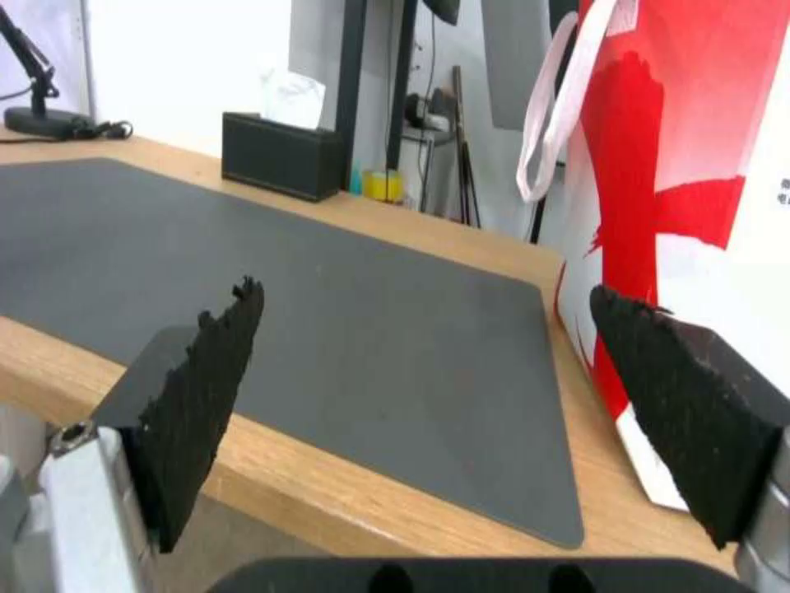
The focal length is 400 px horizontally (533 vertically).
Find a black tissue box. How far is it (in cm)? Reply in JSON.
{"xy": [286, 159], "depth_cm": 75.7}
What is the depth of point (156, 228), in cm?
51.4
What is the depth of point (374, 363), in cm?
35.5
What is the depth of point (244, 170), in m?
0.79
